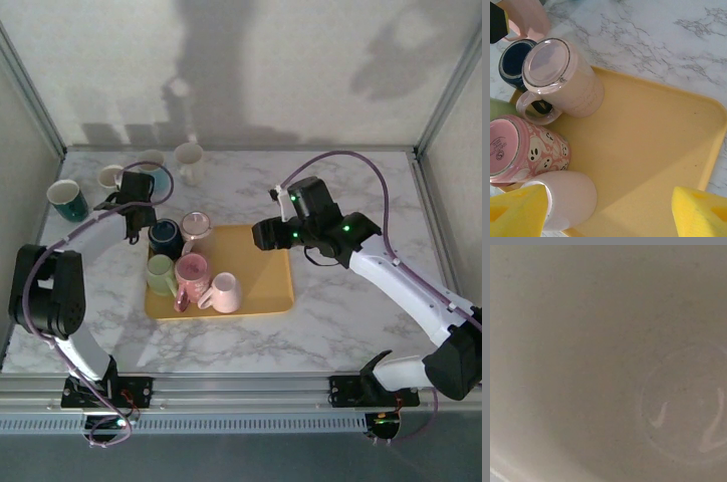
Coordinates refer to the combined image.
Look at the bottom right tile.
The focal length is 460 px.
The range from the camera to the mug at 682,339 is 13.5 cm.
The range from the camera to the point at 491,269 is 8.5 cm.
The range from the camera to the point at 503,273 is 8.8 cm.
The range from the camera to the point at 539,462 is 7.0 cm.
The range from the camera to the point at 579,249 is 10.0 cm.
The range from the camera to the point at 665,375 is 14.0 cm.
